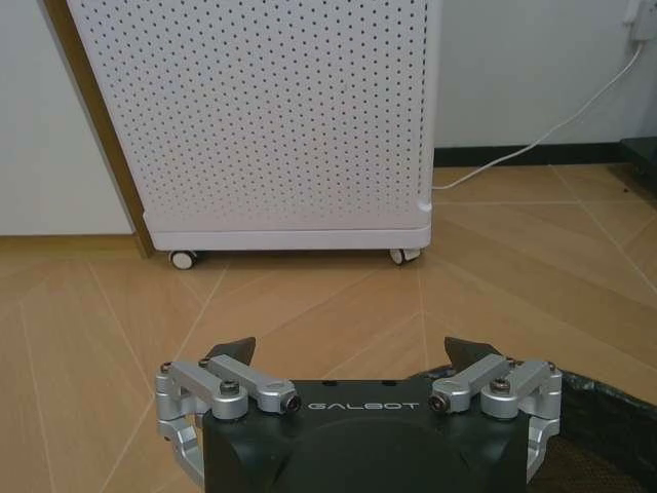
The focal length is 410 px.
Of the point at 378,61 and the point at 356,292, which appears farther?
the point at 356,292

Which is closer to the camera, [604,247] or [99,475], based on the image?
[99,475]

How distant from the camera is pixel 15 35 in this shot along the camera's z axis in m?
0.651

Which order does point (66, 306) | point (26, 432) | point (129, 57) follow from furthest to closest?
1. point (66, 306)
2. point (129, 57)
3. point (26, 432)

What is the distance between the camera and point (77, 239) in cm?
94.6

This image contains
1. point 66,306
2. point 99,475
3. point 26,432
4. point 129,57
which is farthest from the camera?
point 66,306

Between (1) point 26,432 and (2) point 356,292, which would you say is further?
(2) point 356,292

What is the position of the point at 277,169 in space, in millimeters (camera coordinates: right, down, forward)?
(-92, -143, 702)

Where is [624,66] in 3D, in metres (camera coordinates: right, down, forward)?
(0.735, -0.465, 1.001)

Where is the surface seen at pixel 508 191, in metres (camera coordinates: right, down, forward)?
(0.462, -0.157, 1.043)

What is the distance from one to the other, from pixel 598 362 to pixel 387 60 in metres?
0.536

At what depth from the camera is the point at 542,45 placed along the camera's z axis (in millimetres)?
1000

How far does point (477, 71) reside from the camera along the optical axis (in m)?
1.050

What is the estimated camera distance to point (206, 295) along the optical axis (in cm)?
78.4

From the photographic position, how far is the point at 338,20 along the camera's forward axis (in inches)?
22.21

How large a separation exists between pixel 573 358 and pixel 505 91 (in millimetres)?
764

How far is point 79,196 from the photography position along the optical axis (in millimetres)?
815

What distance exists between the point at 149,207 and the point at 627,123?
3.976ft

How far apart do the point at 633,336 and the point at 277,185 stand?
62.1 cm

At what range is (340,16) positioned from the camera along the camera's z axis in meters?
0.562

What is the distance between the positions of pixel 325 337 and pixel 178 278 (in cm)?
36.2

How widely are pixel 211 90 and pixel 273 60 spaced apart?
0.114m

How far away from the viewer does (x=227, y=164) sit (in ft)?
2.324
